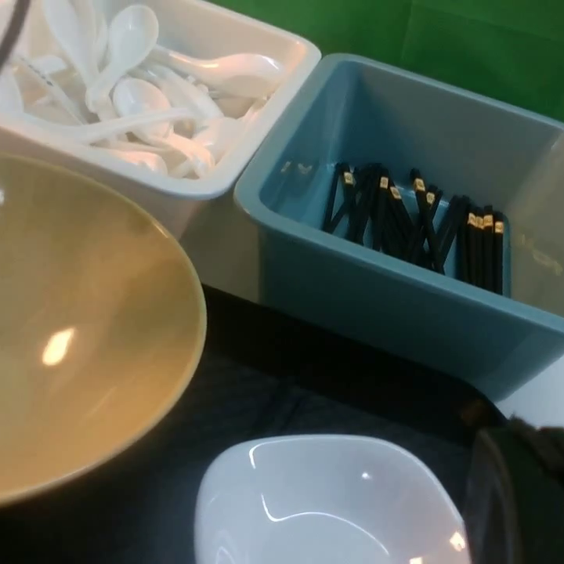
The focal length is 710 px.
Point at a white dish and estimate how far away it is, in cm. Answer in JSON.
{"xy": [310, 498], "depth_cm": 34.4}
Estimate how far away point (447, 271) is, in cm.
53.8
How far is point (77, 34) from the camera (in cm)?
54.0
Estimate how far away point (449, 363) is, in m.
0.432
